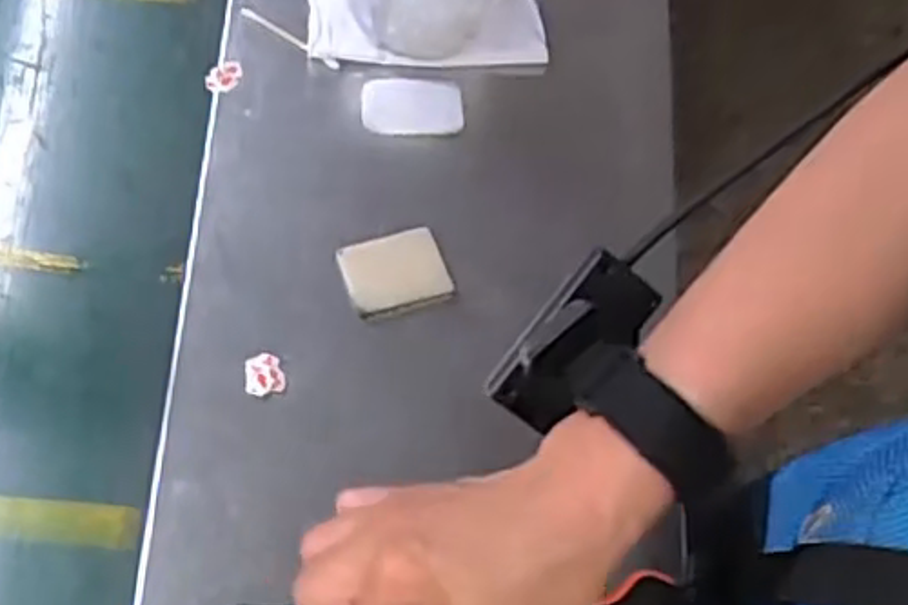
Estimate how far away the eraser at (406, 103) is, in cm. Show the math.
Edges: (360, 107), (463, 107)
Actual span ≈ 6.0 cm
Span in pixels = 463 − 360 = 103 px
Focal length ≈ 1050 px
Distance from the camera = focal length × actual span ÷ span in pixels = 1050 × 6.0 ÷ 103 = 61.2 cm
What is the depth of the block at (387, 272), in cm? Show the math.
Edges: (344, 287), (444, 260)
Actual span ≈ 5.7 cm
Span in pixels = √((444 − 344)² + (287 − 260)²) = 104 px
Distance from the camera = focal length × actual span ÷ span in pixels = 1050 × 5.7 ÷ 104 = 57.5 cm
